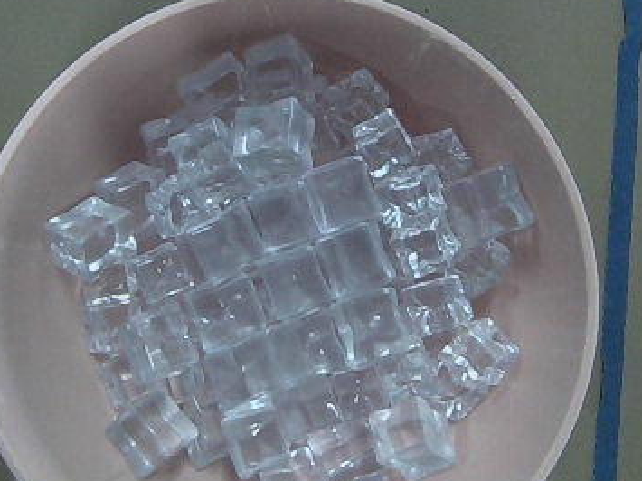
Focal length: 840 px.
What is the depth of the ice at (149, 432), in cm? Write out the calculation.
Actual size ≈ 2.6 cm
Edges: (123, 455), (178, 408)
Size in the image = √((178 − 123)² + (455 − 408)²) = 72 px
Distance = focal length × actual size ÷ size in the image = 840 × 2.6 ÷ 72 = 30.3 cm
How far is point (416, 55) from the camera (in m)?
0.288
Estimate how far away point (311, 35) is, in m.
0.297
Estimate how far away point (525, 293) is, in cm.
30.8
